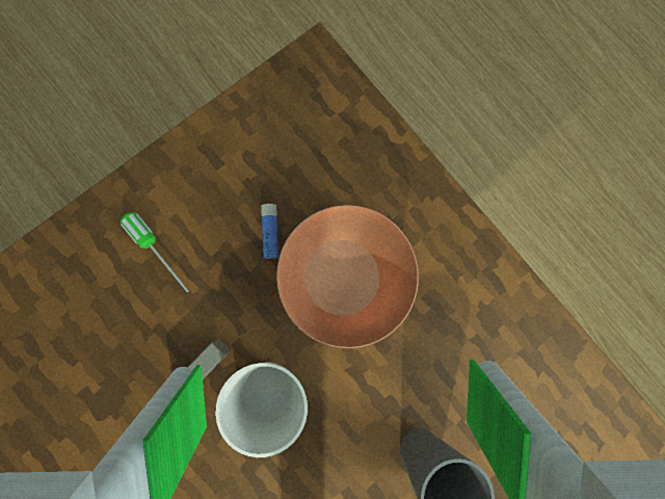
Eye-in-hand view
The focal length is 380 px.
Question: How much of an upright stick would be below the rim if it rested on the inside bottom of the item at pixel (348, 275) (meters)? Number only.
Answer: 0.060

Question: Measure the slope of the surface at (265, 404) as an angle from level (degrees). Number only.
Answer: 0

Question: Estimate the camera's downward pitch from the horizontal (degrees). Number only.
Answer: 82

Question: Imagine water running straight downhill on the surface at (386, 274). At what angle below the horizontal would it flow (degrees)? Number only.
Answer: 50

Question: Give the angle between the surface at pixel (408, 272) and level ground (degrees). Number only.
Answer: 73

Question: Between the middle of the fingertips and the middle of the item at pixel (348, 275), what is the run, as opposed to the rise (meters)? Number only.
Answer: 0.063

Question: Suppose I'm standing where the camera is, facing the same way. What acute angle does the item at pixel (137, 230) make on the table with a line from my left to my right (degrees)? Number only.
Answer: 50

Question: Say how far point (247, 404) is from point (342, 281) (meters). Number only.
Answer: 0.180

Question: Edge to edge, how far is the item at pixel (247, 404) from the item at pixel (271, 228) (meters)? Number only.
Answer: 0.118

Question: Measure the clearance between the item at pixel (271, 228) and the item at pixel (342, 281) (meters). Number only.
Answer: 0.023

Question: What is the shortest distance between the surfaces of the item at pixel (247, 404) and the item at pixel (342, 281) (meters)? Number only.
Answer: 0.039

